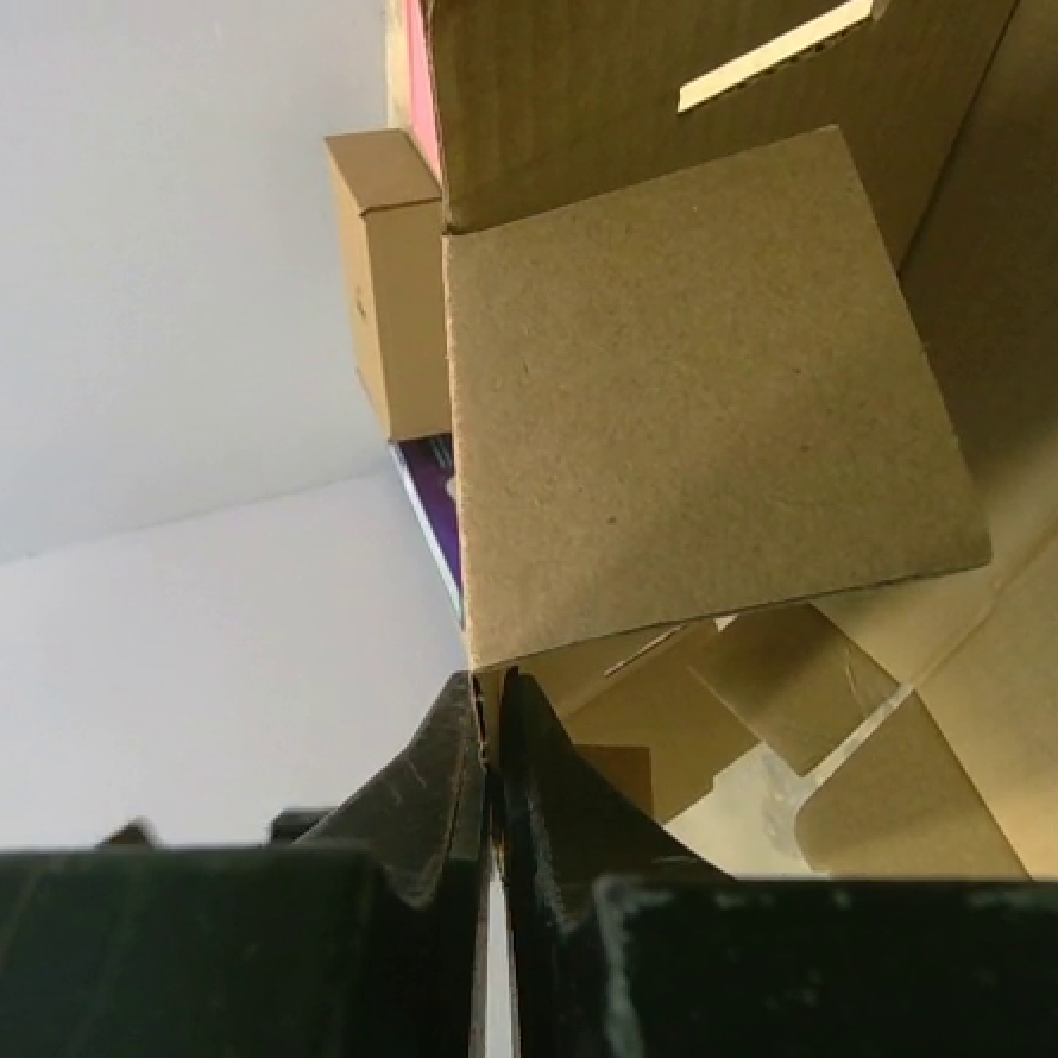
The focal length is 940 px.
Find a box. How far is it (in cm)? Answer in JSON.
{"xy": [386, 189], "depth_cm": 54.6}
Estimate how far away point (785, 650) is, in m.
0.263
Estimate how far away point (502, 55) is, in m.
0.117
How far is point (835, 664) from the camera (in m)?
0.260
